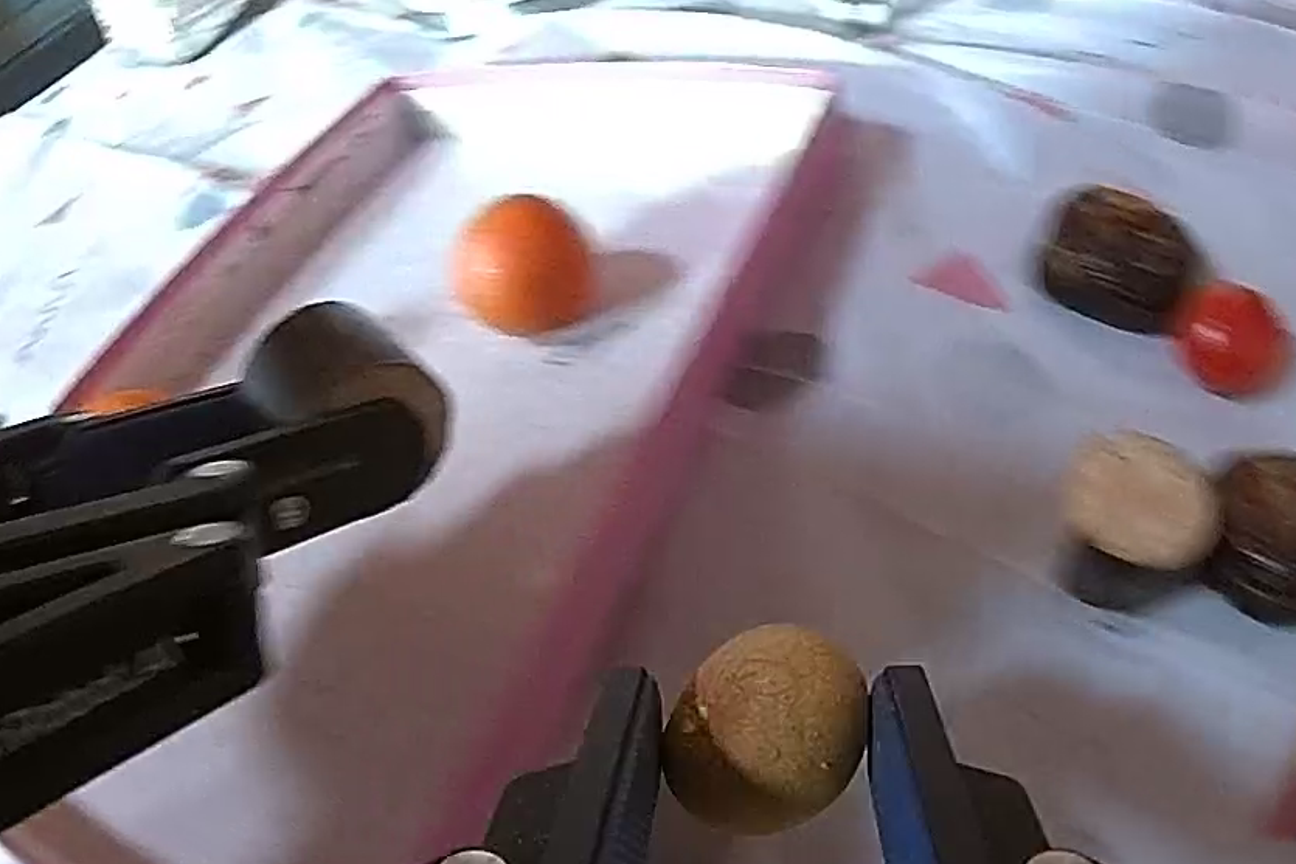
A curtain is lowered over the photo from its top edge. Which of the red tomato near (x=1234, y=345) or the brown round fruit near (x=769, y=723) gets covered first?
The red tomato

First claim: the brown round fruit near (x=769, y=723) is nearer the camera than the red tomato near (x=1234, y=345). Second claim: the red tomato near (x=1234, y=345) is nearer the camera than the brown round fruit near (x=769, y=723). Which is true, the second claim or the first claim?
The first claim

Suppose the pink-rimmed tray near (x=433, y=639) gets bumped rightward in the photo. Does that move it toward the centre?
Yes

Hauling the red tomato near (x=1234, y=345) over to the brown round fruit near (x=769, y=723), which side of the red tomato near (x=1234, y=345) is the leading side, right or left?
Left

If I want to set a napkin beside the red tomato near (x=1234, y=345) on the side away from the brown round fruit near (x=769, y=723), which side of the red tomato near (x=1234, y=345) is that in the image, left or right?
Right

